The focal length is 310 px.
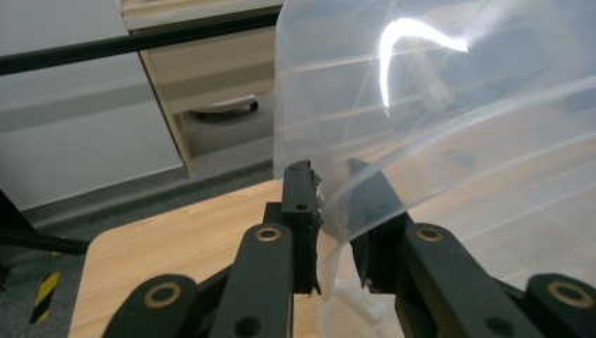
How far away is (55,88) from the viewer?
1085 mm

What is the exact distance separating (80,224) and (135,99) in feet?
1.923

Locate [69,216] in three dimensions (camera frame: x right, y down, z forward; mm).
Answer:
(-1006, 210, 1328)

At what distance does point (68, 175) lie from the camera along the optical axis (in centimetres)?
127.0

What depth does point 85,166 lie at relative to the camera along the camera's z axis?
1276 mm

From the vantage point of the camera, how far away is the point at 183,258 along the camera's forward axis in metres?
0.372

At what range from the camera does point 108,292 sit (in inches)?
13.53

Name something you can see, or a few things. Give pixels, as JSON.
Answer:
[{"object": "raised clear lid", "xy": [449, 141]}]

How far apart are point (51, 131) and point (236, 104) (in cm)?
94.6

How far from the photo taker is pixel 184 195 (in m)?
1.374

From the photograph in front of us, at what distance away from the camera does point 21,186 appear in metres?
1.228

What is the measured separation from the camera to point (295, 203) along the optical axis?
0.282ft

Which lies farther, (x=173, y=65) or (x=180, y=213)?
(x=173, y=65)

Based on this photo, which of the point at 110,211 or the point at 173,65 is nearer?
the point at 173,65

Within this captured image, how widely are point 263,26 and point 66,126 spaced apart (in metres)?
0.863

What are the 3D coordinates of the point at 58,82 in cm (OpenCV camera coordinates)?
(-85.9, -30.6, 108.0)

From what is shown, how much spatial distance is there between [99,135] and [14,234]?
1.428ft

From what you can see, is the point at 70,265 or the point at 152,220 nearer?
the point at 152,220
